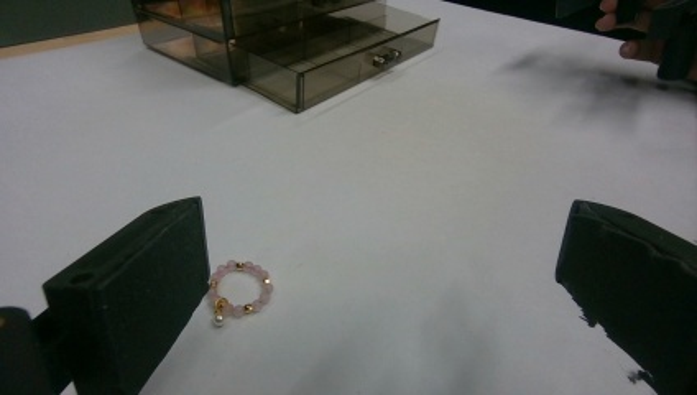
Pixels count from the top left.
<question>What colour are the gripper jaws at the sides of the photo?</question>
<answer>The gripper jaws are black.</answer>
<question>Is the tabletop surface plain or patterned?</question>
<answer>Plain, with no pattern</answer>
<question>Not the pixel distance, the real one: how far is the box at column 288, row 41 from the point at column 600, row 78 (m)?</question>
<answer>0.329 m</answer>
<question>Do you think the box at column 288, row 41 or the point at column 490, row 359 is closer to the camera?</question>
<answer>the point at column 490, row 359</answer>
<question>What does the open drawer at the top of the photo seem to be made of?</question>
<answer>Tinted see-through plastic</answer>
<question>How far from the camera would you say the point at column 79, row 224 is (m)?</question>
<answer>0.179 m</answer>
